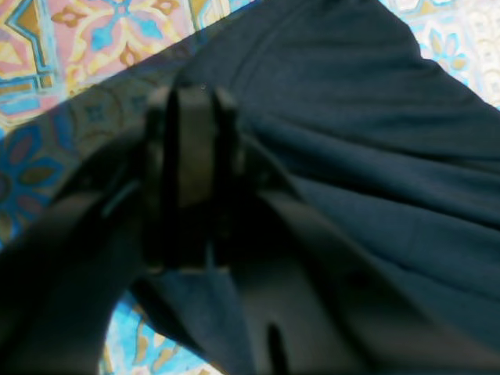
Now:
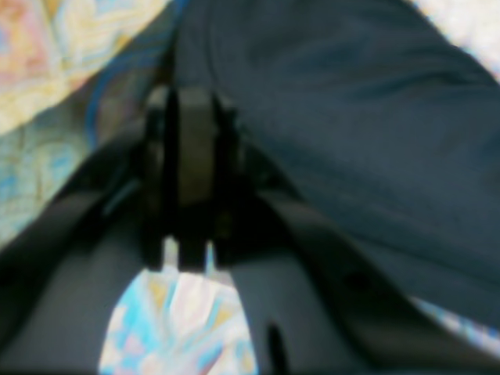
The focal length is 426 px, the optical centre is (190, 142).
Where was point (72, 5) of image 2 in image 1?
[211, 3]
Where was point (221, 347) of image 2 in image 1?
hidden
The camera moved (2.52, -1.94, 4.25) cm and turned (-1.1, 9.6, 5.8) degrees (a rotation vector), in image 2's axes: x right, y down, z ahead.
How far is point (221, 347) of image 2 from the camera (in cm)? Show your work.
Match in image 1: hidden, so can't triangulate
Estimated depth: about 25.1 cm
